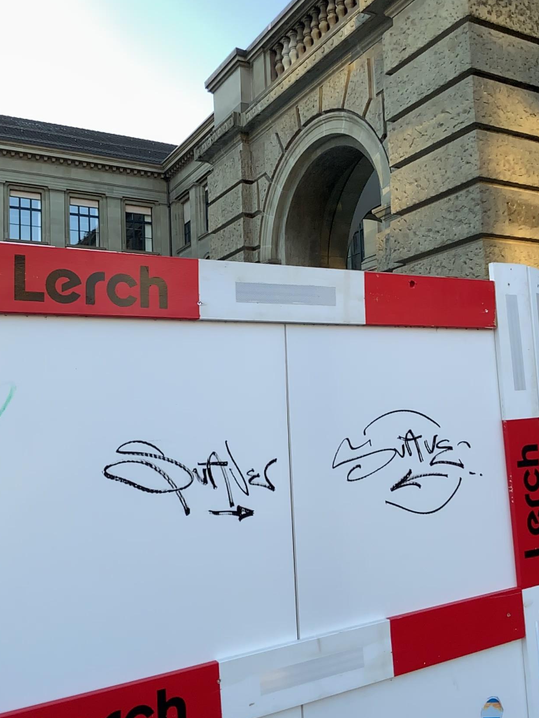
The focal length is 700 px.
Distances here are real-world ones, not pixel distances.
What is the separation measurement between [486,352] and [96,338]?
1220 mm

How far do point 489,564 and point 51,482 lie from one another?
1315mm

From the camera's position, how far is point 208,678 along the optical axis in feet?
5.22

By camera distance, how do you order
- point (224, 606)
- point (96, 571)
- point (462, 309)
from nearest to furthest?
1. point (96, 571)
2. point (224, 606)
3. point (462, 309)

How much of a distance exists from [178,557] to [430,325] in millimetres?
977

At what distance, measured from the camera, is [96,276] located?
1553mm

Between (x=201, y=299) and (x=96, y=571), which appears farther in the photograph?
(x=201, y=299)

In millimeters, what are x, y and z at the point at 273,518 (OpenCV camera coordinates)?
(10, 400, 1750)

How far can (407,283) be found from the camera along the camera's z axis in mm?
1995

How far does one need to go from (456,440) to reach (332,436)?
44 centimetres

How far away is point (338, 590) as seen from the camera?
1821 mm

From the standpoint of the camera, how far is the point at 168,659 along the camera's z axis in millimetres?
1592

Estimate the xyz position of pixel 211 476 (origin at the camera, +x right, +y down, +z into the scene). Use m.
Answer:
(-0.14, 0.28, 1.67)

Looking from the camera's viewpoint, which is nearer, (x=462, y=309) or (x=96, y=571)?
(x=96, y=571)

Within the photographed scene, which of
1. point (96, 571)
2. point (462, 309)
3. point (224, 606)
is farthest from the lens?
point (462, 309)

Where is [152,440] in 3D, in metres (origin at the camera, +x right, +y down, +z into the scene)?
(-0.27, 0.19, 1.61)

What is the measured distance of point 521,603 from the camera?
211cm

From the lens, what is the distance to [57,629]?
1.47 m

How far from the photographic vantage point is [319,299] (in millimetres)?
1839

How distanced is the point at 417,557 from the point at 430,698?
0.38 metres

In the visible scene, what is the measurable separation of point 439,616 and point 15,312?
54.5 inches

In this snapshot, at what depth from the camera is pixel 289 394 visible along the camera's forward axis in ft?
5.91
